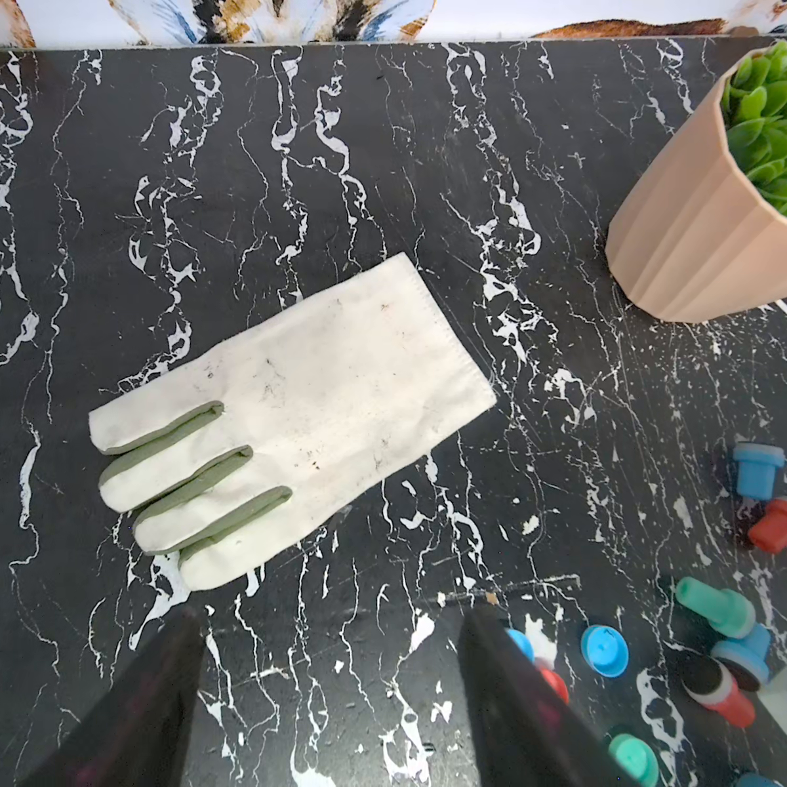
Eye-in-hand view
### Getting the potted plant to the white gardening glove means moving it which way on screen, right or left?
A. left
B. right
A. left

### Relative to the white gardening glove, is the blue cap at pixel column 605, row 648 on the left or the right in the image?
A. right
B. left
A. right

### Advancing 9 cm: do the gripper fingertips stop short of the white gardening glove?
A. No
B. Yes
B. Yes

